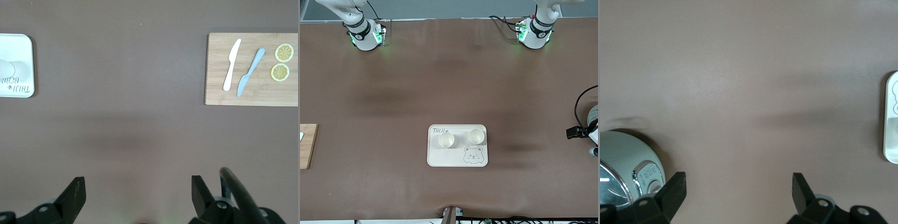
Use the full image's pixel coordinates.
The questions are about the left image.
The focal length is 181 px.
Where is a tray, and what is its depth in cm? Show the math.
Location: (23, 46)
Edge pixels: (17, 34), (17, 97)
Size in the image = 97 − 34 = 63 px
Physical size ≈ 22.1 cm
Depth = focal length × physical size ÷ size in the image = 181 × 22.1 ÷ 63 = 63.5 cm
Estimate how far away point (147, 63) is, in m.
0.62
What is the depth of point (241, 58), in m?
0.59
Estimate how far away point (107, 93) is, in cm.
64.4
